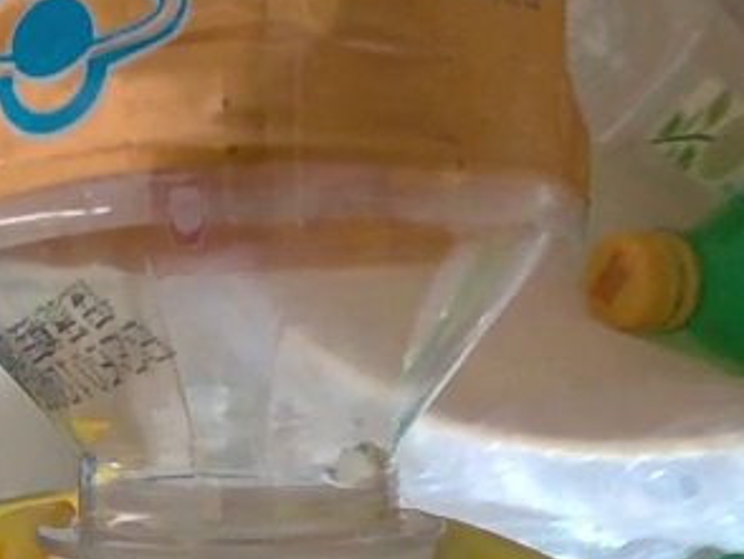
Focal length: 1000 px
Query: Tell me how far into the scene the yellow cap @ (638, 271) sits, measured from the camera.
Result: Around 0.295 meters.
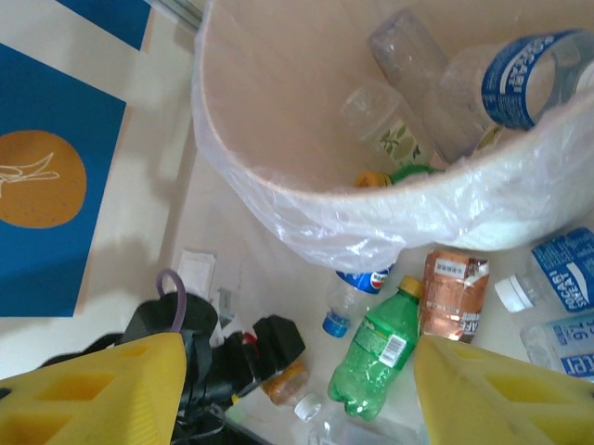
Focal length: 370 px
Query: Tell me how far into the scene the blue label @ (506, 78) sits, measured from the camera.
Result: Around 0.236 meters.
